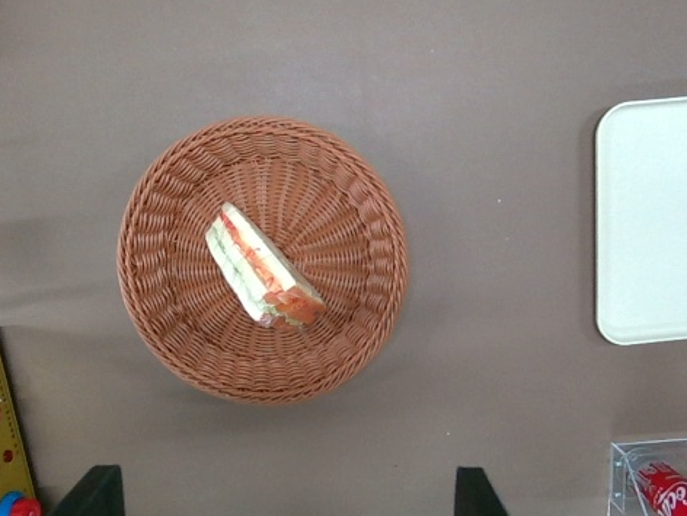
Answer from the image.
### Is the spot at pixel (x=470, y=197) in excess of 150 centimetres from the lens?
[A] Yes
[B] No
[B] No

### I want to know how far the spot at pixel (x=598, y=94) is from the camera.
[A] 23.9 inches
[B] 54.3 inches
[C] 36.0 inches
[A] 23.9 inches

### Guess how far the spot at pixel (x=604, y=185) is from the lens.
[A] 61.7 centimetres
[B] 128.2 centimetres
[A] 61.7 centimetres

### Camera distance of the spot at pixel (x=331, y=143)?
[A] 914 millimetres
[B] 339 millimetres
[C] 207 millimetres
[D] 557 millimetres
[D] 557 millimetres

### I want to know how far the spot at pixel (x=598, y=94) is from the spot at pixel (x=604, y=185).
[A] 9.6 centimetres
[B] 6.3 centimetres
[A] 9.6 centimetres

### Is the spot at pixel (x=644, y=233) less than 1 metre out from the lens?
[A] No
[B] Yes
[B] Yes

